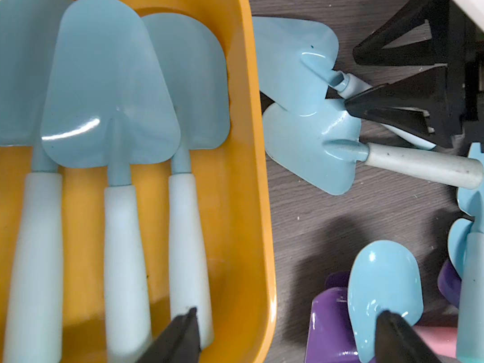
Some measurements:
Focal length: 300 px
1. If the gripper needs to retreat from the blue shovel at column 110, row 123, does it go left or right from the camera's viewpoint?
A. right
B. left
A
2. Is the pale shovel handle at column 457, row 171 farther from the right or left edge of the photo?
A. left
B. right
A
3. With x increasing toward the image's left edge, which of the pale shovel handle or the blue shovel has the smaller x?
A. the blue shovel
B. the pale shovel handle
B
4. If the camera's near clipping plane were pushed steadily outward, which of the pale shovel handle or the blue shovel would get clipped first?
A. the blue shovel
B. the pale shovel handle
A
